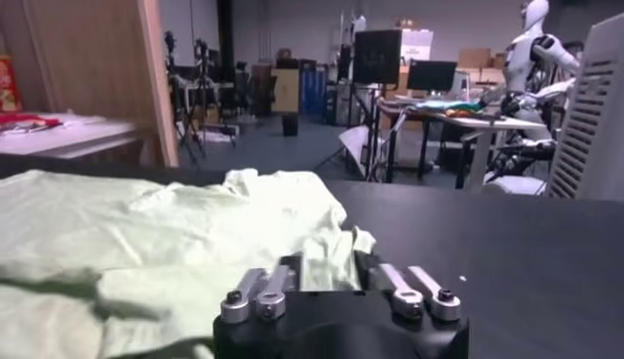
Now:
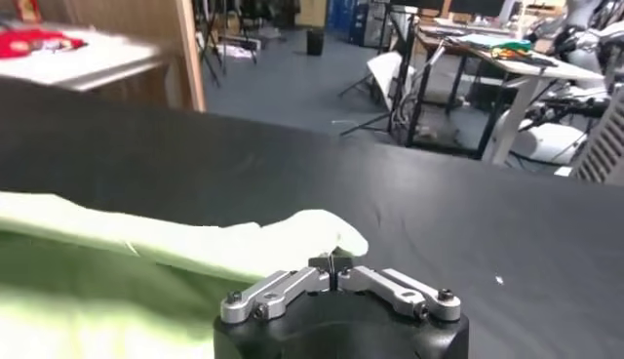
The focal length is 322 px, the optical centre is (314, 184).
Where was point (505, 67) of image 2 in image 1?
[459, 123]
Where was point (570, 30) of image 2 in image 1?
[511, 95]
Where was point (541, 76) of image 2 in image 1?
[492, 128]
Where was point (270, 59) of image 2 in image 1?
[248, 141]
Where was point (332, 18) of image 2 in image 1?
[305, 103]
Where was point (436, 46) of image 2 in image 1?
[398, 114]
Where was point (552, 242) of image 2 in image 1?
[512, 244]
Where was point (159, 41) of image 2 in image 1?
[135, 120]
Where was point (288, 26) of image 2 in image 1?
[264, 113]
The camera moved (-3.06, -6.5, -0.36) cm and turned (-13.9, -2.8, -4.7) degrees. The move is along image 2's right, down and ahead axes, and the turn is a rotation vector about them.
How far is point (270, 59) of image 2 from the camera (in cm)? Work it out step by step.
In image 1: (248, 141)
Lens distortion: small
Corrected for the turn = (248, 141) rotated by (13.9, 2.8, 4.7) degrees = (268, 53)
Disparity in y = 53 - 59 = -6 px, too small to triangulate
Estimated depth: about 450.4 cm
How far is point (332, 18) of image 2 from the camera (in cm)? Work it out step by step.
In image 1: (305, 103)
Lens distortion: small
Corrected for the turn = (305, 103) rotated by (13.9, 2.8, 4.7) degrees = (331, 13)
Disparity in y = 13 - 18 = -5 px, too small to triangulate
Estimated depth: about 714.7 cm
